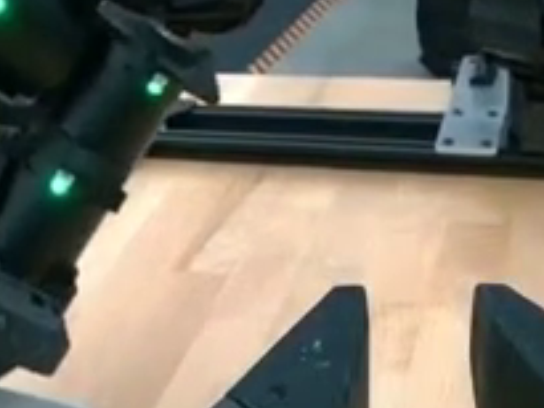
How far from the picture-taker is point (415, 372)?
1.693 ft

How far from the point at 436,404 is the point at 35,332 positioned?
249 millimetres

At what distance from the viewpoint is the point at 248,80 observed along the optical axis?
0.910 meters

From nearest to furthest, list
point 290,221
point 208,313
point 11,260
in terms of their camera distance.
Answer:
point 11,260 < point 208,313 < point 290,221

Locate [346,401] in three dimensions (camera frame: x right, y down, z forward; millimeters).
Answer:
(7, 17, 75)

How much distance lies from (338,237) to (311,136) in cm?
13.5

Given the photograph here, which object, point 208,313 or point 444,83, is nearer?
point 208,313

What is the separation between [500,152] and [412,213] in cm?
9.6

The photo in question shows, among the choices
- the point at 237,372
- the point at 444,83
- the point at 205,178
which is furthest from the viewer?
the point at 444,83

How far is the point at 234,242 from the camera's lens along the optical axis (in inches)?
25.93

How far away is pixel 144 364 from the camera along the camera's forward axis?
0.553m

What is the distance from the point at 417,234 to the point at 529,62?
0.514 feet

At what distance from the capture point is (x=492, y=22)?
628mm

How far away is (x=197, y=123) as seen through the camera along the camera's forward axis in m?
0.808

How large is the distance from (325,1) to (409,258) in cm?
303.5

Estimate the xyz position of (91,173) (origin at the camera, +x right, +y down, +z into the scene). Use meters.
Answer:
(-0.077, -0.013, 0.379)

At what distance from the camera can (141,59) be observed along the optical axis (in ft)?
1.239

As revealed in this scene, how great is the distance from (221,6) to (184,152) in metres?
0.397

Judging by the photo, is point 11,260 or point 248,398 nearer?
point 248,398

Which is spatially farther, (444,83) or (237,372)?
(444,83)

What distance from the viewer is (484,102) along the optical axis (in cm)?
74.4

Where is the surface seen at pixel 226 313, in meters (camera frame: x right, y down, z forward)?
(-0.029, 0.074, 0.585)

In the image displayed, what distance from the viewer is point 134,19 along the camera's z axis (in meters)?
0.380
